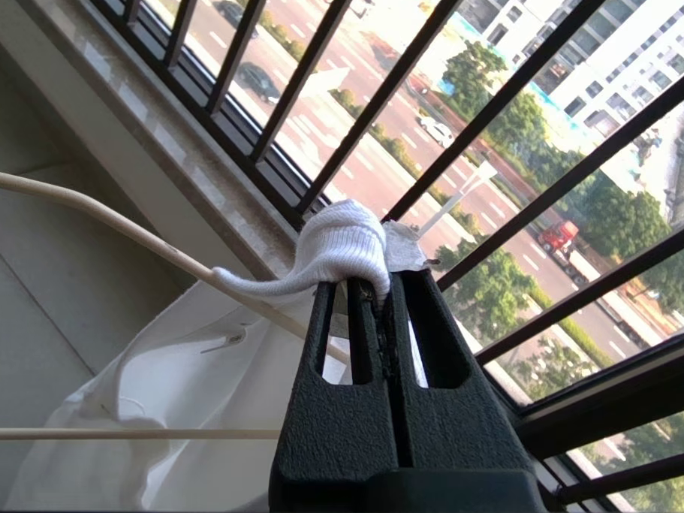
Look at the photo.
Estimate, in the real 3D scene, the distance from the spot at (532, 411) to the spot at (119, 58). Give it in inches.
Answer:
roughly 36.2 in
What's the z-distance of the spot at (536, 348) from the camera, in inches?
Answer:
roughly 28.0 in
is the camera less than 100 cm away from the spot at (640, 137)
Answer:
yes
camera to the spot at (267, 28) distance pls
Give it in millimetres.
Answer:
roughly 729 mm
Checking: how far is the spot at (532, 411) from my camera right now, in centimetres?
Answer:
roughly 73.1 cm
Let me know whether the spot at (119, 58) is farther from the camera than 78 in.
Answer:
no
